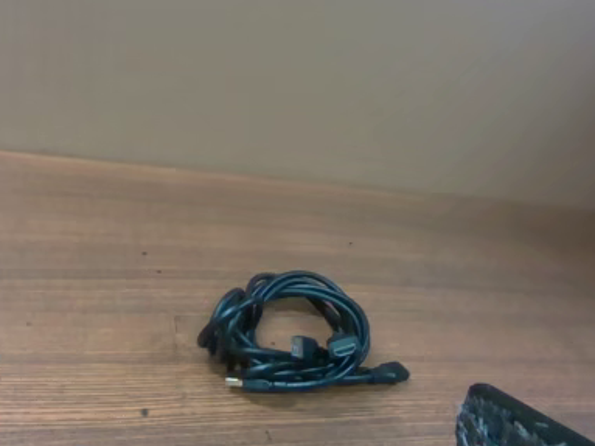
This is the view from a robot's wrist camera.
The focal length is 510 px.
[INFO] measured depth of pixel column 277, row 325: 40.7 cm
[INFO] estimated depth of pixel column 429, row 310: 49.0 cm
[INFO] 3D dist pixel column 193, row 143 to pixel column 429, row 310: 33.3 cm
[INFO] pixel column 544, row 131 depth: 77.6 cm
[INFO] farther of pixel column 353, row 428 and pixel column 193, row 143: pixel column 193, row 143
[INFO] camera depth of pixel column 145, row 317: 36.9 cm
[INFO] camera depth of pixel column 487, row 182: 79.4 cm
